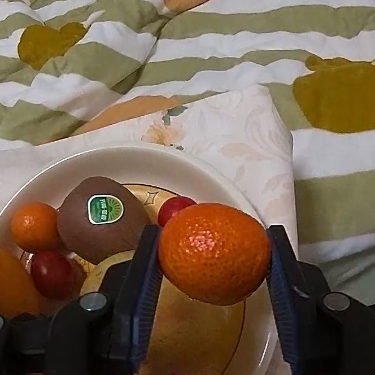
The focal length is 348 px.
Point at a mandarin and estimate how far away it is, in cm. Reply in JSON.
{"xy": [213, 251], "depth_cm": 10.1}
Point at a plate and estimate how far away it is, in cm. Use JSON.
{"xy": [41, 184], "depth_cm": 22.5}
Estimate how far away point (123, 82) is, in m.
0.561
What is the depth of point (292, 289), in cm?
8.3
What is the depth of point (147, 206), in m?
0.232
